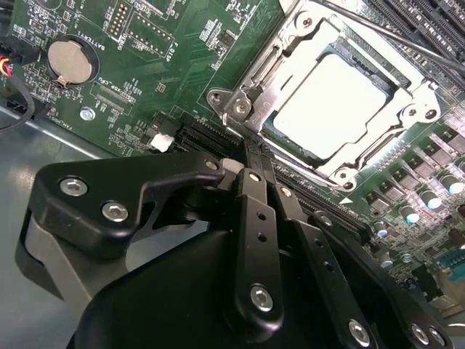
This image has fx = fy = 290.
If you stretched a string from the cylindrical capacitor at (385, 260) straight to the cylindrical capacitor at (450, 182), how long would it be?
~6.9 cm.
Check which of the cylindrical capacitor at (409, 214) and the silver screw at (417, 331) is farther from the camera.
The cylindrical capacitor.
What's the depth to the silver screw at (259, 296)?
~6.3 cm.
